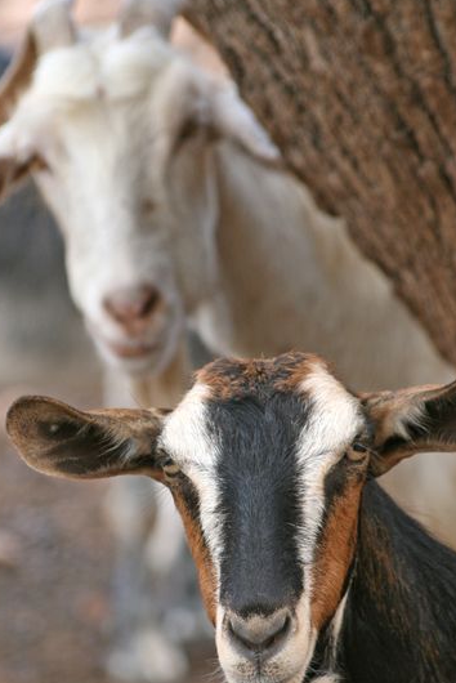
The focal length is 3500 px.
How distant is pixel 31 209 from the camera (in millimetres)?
13783

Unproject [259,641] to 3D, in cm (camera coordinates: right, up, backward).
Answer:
(5, -45, -525)

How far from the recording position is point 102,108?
28.7ft

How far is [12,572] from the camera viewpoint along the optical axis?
15.3m

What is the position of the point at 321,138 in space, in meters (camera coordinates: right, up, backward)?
(0.21, 0.45, -7.76)

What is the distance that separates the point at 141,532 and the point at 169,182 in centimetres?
494

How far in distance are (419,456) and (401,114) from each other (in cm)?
213

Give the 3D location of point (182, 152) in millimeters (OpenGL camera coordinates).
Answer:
(-115, 475, -8830)

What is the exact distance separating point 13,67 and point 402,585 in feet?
10.8

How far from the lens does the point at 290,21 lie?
7.34 meters

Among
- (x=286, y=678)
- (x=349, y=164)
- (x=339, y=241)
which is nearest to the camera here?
(x=286, y=678)

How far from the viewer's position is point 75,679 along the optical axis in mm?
13595

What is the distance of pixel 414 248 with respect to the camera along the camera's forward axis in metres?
7.90

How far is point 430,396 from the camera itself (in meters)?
5.69

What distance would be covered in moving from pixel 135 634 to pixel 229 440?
8.07 m

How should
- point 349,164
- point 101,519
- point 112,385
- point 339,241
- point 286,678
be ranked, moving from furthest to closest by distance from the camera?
point 101,519, point 112,385, point 339,241, point 349,164, point 286,678

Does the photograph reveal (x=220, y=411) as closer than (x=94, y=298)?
Yes

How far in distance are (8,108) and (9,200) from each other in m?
4.38

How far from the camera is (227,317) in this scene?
363 inches

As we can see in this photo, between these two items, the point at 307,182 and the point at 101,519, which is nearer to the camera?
the point at 307,182

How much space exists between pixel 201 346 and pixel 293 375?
4944 mm

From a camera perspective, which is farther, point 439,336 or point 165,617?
point 165,617

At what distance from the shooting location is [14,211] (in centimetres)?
1373
